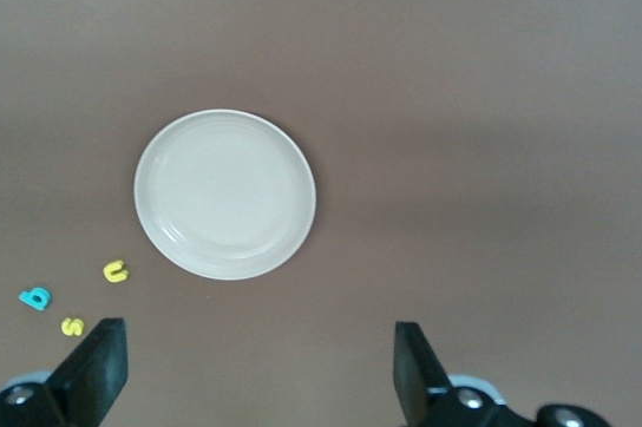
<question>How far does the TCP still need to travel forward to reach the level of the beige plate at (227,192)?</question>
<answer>14.0 inches</answer>
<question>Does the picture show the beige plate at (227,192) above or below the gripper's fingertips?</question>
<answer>above</answer>
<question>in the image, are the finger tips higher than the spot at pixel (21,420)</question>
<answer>yes</answer>
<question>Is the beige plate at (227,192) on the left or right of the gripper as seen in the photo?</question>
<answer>left</answer>
